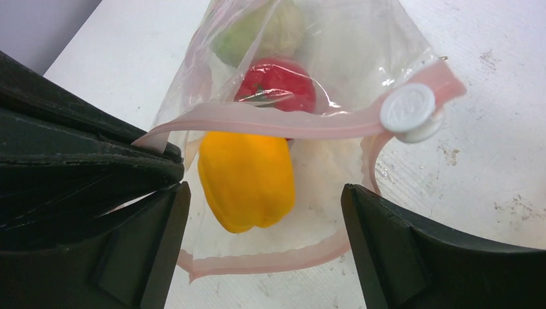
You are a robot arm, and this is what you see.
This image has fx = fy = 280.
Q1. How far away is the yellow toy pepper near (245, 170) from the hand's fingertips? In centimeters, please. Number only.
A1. 6.5

